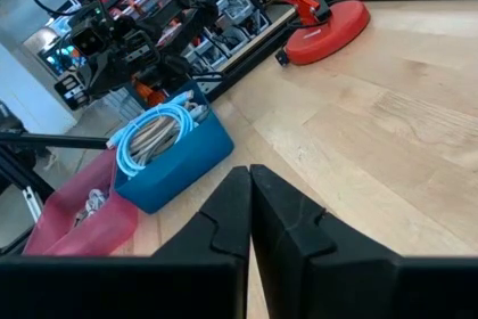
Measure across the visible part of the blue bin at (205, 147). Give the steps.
True size: about 17.6 cm
Edge pixels: (116, 191), (214, 114)
Size in pixels = sqrt((214 - 116)^2 + (191 - 114)^2) = 125 px
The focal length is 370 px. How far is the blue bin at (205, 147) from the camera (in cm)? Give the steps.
Distance = focal length * true size / size in pixels = 370 * 17.6 / 125 = 52.1 cm
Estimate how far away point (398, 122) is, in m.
0.358
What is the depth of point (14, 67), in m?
4.936
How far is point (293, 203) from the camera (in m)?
0.078
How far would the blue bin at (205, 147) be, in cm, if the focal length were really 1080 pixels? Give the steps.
Distance = focal length * true size / size in pixels = 1080 * 17.6 / 125 = 152.1 cm
